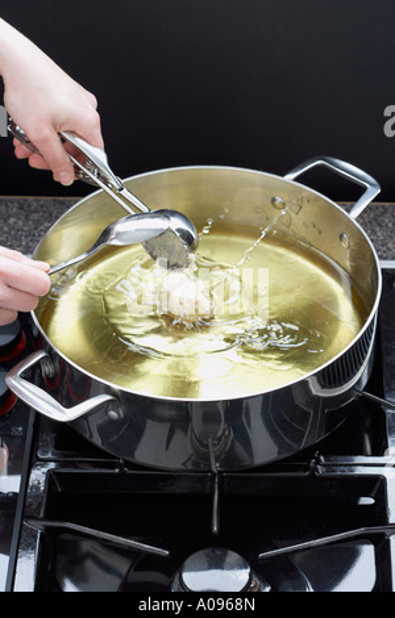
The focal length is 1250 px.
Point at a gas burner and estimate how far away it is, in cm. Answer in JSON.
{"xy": [216, 573], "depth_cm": 106.0}
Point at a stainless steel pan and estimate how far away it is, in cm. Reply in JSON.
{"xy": [233, 416], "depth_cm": 107.9}
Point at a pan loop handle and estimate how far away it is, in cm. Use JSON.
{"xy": [45, 397], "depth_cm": 109.2}
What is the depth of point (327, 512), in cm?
116.2
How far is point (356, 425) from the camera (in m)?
1.216
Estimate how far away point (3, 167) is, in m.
1.472
